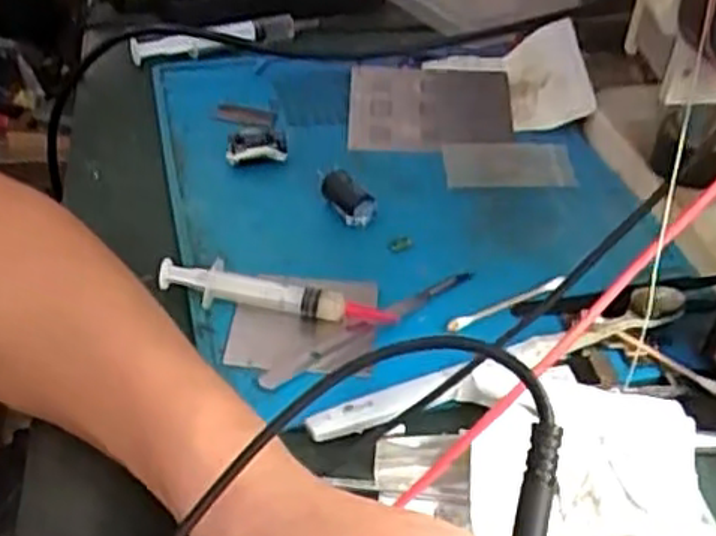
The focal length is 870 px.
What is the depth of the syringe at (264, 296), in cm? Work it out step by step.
Edge pixels: (158, 275), (400, 318)
True size ≈ 11.7 cm
Size in the image = √((400 − 158)² + (318 − 275)²) = 246 px
Distance from the camera = focal length × true size ÷ size in the image = 870 × 11.7 ÷ 246 = 41.4 cm
